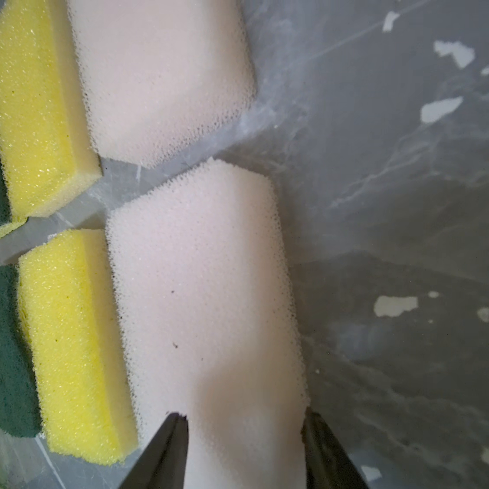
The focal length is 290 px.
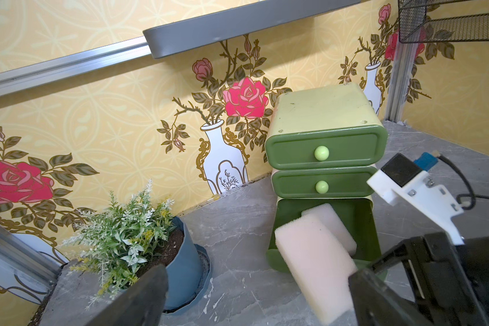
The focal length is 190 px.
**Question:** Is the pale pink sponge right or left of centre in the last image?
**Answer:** right

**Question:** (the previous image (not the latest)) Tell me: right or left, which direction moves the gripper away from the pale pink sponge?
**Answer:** right

